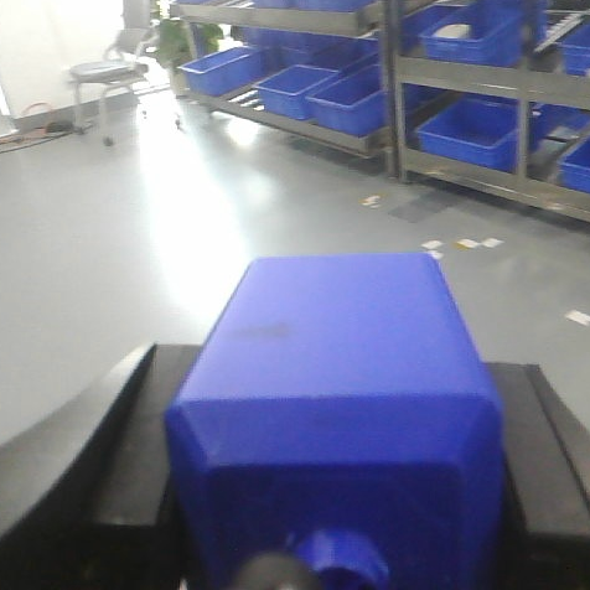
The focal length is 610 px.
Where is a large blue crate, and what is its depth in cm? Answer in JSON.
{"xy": [334, 415], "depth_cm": 7.4}
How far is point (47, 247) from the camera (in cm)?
264.3
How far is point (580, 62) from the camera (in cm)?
196.3
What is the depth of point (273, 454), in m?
0.071
